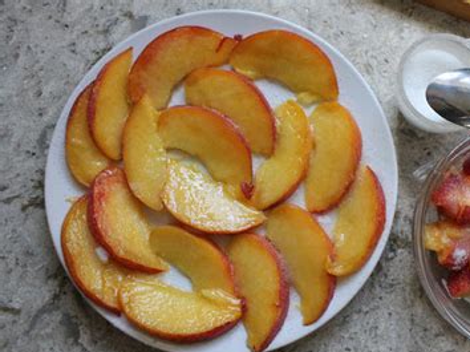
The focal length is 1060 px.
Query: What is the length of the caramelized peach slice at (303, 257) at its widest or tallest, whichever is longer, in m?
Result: Roughly 0.067 m.
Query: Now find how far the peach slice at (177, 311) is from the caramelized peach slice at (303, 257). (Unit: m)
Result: Roughly 0.078 m.
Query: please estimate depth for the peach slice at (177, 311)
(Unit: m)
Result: Roughly 0.608 m.
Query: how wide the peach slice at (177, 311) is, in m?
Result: Roughly 0.029 m.
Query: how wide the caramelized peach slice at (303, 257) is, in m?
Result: Roughly 0.027 m.
